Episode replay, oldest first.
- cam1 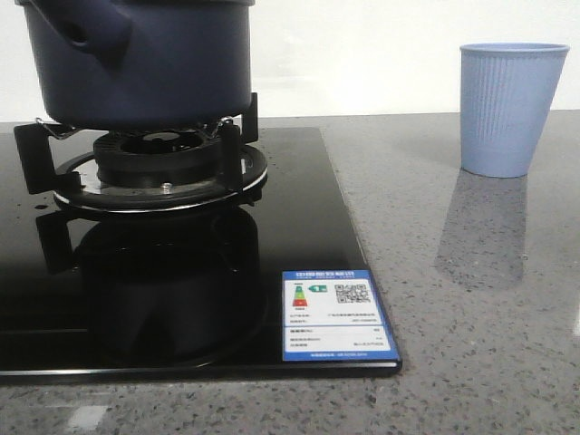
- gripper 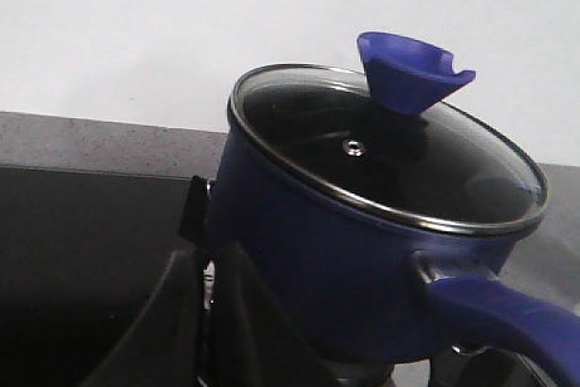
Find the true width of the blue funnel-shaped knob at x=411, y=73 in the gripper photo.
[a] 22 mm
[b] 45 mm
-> [b]
